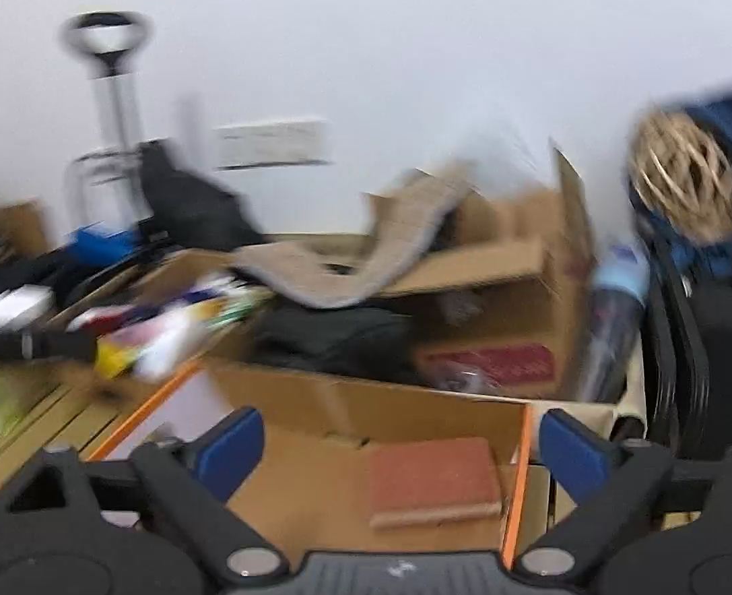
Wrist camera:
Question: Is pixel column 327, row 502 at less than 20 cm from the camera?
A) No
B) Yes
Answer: A)

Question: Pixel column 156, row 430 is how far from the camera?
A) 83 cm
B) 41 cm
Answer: B)

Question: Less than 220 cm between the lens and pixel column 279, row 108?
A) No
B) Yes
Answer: B)

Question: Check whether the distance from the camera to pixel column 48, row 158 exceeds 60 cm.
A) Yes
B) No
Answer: A)

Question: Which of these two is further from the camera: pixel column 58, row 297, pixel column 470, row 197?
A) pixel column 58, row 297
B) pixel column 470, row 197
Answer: A)

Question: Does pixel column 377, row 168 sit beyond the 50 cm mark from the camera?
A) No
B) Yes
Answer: B)

